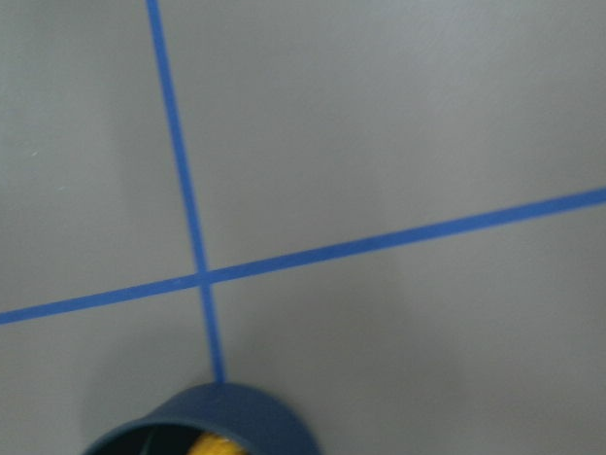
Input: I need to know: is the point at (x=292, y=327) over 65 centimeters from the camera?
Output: No
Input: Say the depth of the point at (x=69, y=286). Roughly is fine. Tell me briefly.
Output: It's 37 centimeters away.
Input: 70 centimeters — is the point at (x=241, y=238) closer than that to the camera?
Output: Yes
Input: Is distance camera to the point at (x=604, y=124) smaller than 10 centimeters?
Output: No
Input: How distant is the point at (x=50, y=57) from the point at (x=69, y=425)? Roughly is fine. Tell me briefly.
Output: It comes to 31 centimeters.
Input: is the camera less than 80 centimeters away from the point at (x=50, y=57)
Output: Yes
